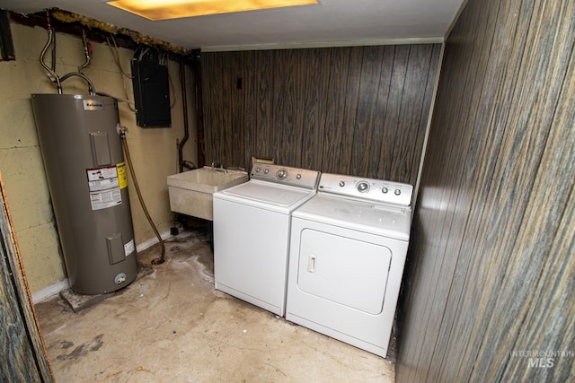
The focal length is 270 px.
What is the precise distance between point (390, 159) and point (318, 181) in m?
0.63

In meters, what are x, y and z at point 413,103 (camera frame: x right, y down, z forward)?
(0.97, -0.68, 2.04)

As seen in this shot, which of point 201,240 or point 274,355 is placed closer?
point 274,355

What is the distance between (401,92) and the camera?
206 cm

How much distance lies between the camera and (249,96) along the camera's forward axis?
2.61m

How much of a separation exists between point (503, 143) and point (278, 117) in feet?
6.88

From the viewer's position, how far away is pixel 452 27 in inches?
63.4

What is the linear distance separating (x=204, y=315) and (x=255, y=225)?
823 mm

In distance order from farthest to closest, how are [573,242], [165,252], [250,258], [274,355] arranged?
1. [165,252]
2. [250,258]
3. [274,355]
4. [573,242]

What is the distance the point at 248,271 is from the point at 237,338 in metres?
0.48

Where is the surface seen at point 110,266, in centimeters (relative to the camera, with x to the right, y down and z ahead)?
(-143, 61, 215)

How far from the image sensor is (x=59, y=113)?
177 cm

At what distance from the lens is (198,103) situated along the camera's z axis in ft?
10.2

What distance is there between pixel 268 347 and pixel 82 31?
2734mm

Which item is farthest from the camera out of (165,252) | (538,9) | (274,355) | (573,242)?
(165,252)

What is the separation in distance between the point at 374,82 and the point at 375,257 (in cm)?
137

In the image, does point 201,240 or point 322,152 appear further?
point 201,240

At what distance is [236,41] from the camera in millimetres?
2389

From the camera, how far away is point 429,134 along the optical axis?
6.57ft

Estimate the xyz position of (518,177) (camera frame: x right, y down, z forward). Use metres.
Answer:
(0.44, -0.03, 0.51)

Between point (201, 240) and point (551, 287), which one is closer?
point (551, 287)

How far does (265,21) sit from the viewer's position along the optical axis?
1.78 m

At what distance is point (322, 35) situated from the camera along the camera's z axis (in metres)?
2.04
